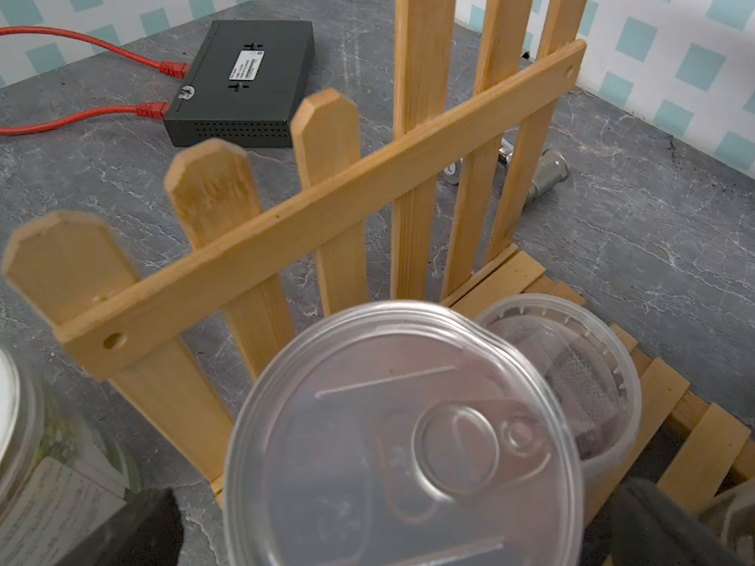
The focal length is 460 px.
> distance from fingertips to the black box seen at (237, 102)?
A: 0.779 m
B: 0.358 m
B
